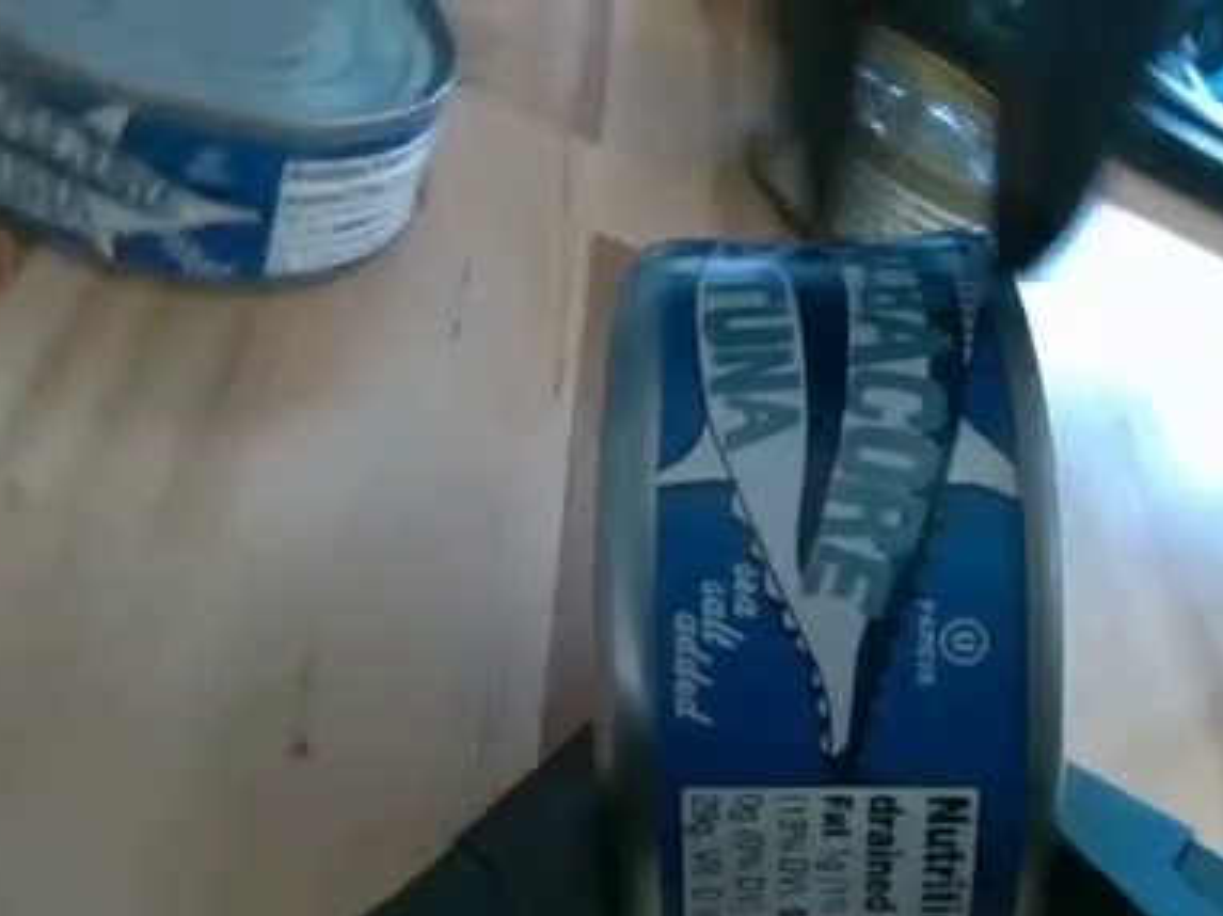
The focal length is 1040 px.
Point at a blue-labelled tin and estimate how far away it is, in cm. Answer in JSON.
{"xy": [824, 642], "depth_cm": 7.4}
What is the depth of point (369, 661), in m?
0.141
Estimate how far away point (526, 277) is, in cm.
21.1
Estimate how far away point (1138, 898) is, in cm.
6.7
